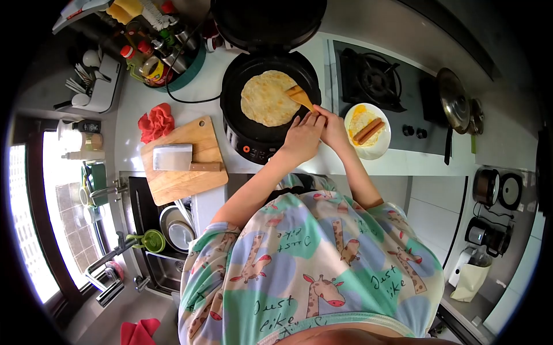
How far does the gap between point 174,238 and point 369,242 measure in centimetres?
84.7

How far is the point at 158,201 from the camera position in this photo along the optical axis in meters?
0.583

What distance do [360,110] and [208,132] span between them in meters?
0.539

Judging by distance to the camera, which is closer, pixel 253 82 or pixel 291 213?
pixel 291 213

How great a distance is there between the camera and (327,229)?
0.258 m

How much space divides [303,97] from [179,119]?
46.0cm

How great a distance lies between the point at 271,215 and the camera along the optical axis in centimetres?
31.4

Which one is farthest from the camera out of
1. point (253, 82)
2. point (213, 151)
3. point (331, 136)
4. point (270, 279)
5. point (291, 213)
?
point (213, 151)

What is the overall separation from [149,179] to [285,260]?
25.33 inches

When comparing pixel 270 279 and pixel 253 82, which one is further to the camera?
pixel 253 82

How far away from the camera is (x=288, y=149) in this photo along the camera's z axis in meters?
0.380

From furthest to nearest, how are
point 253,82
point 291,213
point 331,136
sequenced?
point 253,82, point 331,136, point 291,213

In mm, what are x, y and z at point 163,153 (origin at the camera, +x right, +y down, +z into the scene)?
(-435, -69, 553)

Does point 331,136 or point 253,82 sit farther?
point 253,82

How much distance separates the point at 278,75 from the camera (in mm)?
520

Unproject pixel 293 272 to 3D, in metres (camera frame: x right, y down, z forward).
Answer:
(0.015, 0.130, 0.202)

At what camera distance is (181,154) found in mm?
550

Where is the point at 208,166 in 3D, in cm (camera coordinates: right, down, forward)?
(-24.1, -1.8, 55.7)

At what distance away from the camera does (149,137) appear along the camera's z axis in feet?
1.793

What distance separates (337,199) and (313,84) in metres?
0.382

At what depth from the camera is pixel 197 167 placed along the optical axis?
0.556m

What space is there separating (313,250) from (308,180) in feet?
0.857

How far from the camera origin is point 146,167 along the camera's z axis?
55.9 cm
